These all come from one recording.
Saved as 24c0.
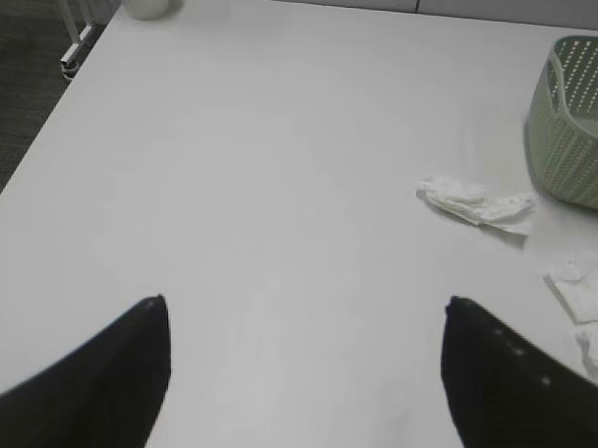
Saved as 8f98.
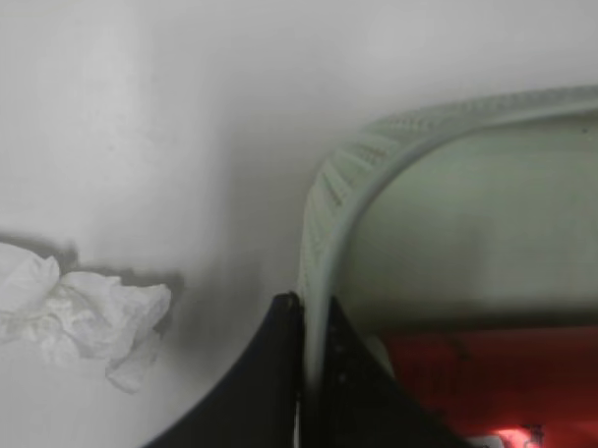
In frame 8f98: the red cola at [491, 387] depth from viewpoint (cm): 14.8
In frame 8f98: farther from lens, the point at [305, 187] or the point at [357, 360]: point at [305, 187]
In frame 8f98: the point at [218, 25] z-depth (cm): 17.7
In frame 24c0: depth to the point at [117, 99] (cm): 51.0
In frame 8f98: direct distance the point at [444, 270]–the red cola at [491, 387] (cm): 4.6
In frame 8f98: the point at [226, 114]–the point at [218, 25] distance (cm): 3.2
